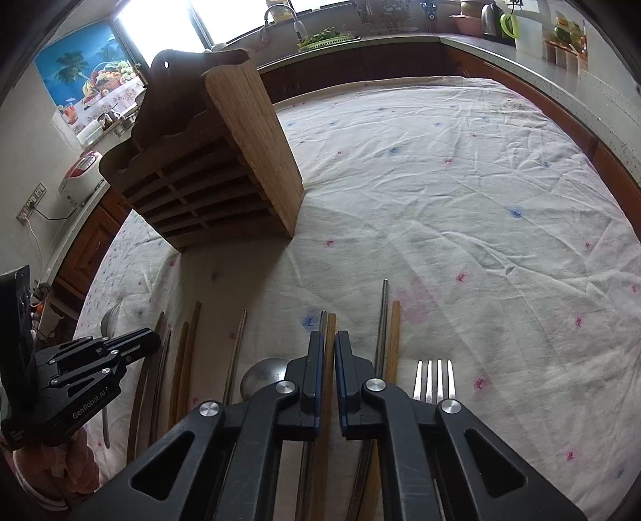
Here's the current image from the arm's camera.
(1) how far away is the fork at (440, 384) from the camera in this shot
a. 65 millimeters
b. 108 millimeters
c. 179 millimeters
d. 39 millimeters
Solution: b
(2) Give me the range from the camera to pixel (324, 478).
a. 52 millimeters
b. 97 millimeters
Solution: b
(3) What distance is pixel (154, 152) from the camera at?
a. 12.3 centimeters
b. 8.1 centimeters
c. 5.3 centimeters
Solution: a
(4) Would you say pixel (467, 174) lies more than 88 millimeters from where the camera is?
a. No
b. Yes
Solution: b
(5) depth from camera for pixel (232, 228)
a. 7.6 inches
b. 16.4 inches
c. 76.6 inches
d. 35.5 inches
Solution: a
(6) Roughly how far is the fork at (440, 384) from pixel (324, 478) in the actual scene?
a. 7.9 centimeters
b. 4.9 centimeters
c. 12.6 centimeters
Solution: a
